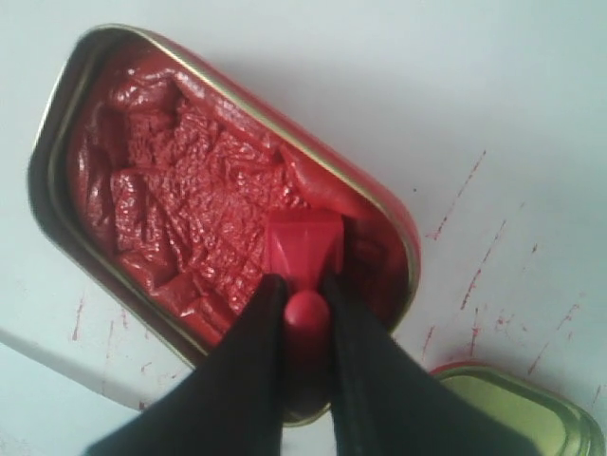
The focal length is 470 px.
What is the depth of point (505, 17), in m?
0.173
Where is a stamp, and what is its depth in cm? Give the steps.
Position in the image: (304, 245)
Endpoints: (295, 415), (306, 209)
Size in pixels = sqrt((306 - 295)**2 + (415 - 209)**2) = 206 px
Actual size ~ 5.0 cm
Depth = focal length * actual size / size in pixels = 470 * 5.0 / 206 = 11.4 cm
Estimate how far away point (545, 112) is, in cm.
17.7
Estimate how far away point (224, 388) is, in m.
0.077
